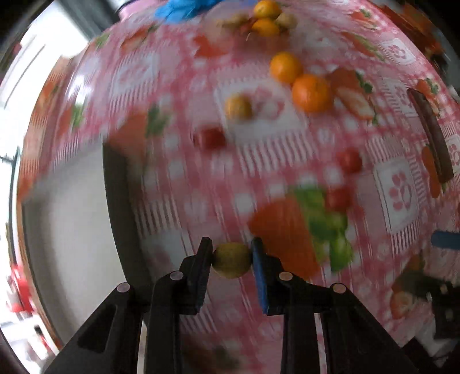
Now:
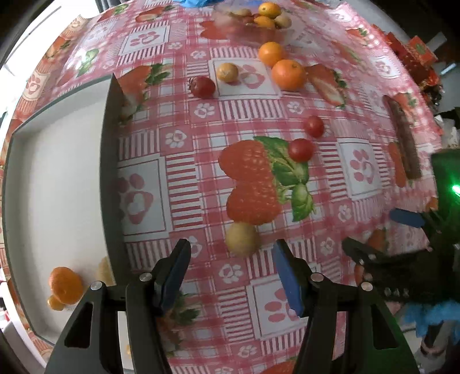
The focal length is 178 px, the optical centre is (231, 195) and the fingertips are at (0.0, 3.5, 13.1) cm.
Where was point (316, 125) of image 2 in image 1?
[353, 158]
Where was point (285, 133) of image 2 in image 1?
[319, 178]
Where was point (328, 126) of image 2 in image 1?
[363, 153]
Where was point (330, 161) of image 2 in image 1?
[368, 197]
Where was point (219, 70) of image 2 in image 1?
[229, 106]
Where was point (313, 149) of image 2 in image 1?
[351, 191]
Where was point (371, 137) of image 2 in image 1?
[406, 149]
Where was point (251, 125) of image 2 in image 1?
[280, 176]
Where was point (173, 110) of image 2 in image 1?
[184, 170]
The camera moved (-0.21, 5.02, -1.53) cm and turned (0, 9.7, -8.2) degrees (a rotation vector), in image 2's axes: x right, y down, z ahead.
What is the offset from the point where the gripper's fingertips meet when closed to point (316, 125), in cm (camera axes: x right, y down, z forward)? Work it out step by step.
In image 1: (353, 158)
Lens distortion: too large to triangulate
Depth ≈ 14.4 cm
Right of the camera ≈ 8.0 cm
Down from the camera ≈ -6.6 cm
From the fingertips = (right, down, depth) − fingertips = (8.0, -6.6, 14.4) − (0.0, 3.5, 13.1) = (8.0, -10.1, 1.3) cm
Is that point where the fingertips would close? no
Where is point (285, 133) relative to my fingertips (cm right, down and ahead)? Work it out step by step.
In image 1: (319, 178)
Lens distortion: too large to triangulate
Depth ≈ 14.9 cm
Right of the camera ≈ 4.9 cm
Down from the camera ≈ -5.6 cm
From the fingertips = (right, down, depth) − fingertips = (4.9, -5.6, 14.9) − (0.0, 3.5, 13.1) = (4.9, -9.1, 1.8) cm
Is that point where the fingertips would close? no
